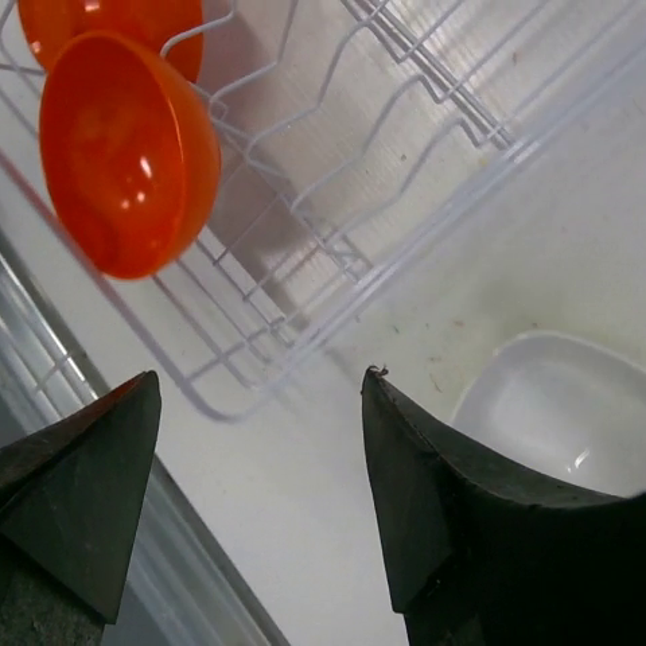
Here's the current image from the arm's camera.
Which one, the orange bowl at column 127, row 135 or the dish rack at column 369, row 117, is farther from the gripper's fingertips? dish rack
The white bowl at column 557, row 403 stays put; if you carried the dish rack at column 369, row 117 there, would you move it right or left across the image? right
To reach the orange bowl at column 127, row 135 in this image, which way should the white bowl at column 557, row 403 go vertically? up
